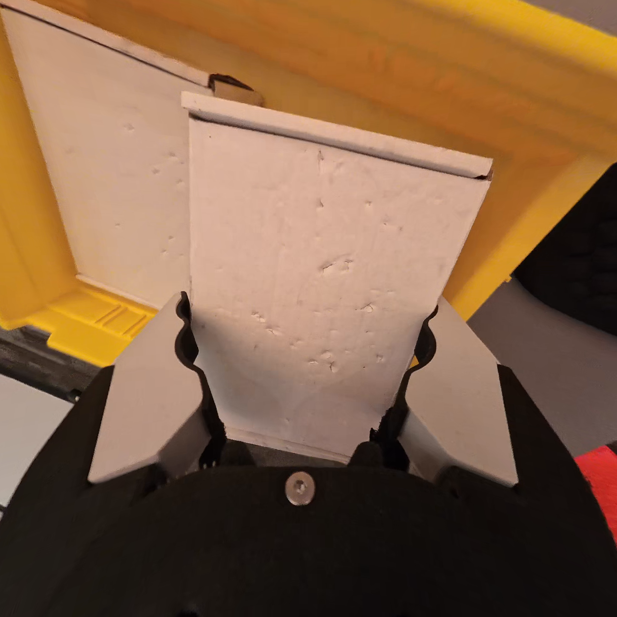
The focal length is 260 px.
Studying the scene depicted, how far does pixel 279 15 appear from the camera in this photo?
0.094 m

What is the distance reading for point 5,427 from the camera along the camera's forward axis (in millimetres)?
2011

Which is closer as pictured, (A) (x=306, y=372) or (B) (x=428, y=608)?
(B) (x=428, y=608)

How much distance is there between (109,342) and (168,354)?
0.488ft

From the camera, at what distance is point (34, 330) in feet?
5.842

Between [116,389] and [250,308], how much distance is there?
0.186ft

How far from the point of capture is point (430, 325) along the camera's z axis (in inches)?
3.89

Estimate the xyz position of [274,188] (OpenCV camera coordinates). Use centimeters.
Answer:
(-1.3, -4.5, 9.7)

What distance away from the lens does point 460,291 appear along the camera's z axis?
15.1 cm

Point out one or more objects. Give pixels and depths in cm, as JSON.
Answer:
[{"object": "white mailer box", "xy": [320, 267], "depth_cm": 10.7}, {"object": "yellow bin", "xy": [434, 76], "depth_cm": 9.4}]

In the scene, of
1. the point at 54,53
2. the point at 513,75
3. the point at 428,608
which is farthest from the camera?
the point at 54,53

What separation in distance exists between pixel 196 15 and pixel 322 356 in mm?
176

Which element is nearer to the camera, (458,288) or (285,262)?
(285,262)

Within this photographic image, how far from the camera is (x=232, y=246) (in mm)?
107

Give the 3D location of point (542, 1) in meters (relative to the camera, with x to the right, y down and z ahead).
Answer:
(0.106, -0.139, 0.117)

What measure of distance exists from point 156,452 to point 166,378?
0.079 feet

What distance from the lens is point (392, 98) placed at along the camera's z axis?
0.131 m

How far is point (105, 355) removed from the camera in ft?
0.610
